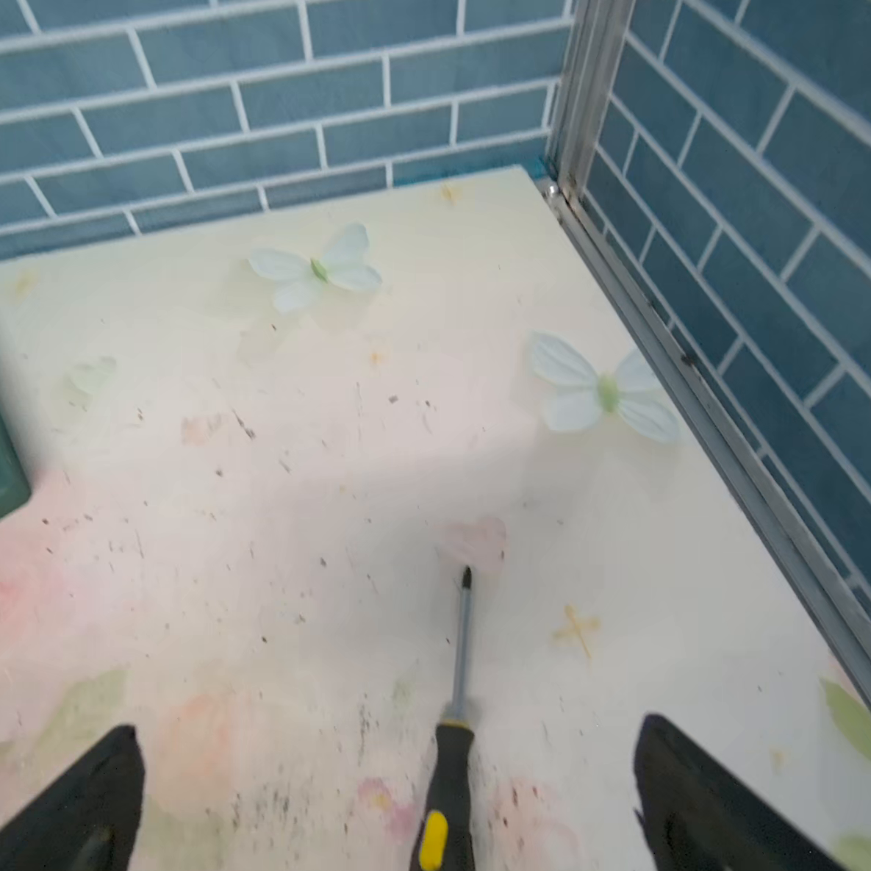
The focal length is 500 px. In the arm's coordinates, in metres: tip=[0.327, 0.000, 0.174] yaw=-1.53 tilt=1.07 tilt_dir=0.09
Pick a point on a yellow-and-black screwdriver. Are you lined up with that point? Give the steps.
Yellow-and-black screwdriver: at (451, 772)
Going straight down, the gripper lands at: (410, 786)
Error right in the picture ≈ 0.019 m
Error up in the picture ≈ 0.004 m
Picture right, in the arm's axes = (cos(yaw), sin(yaw)) = (cos(-1.53), sin(-1.53)) = (0.041, -0.999)
Picture up, in the arm's axes = (-sin(yaw), cos(yaw)) = (0.999, 0.041)
Move = error right · picture right + error up · picture up = 0.019 · (0.041, -0.999) + 0.004 · (0.999, 0.041) = (0.005, -0.019) m
New position = tip + move = (0.327, 0.000) + (0.005, -0.019) = (0.332, -0.019) m
Length of the move = √(0.005² + (-0.019)²) = 0.01965 m
Lined up (within 0.02 m)? 0.01965 < 0.02, so yes
